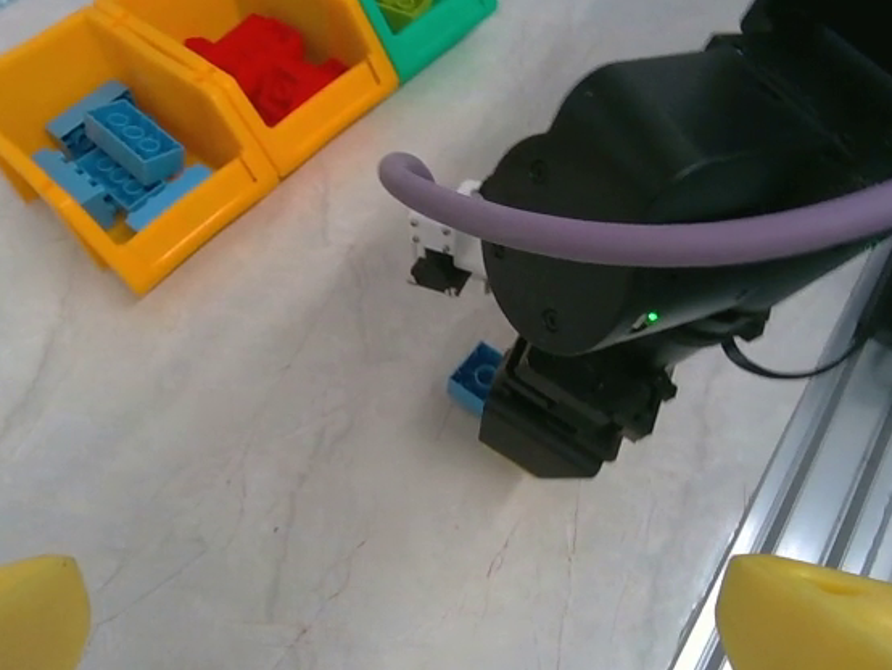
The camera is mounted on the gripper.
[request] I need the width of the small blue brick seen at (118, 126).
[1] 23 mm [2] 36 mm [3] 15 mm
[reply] 2
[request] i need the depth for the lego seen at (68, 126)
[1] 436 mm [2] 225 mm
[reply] 1
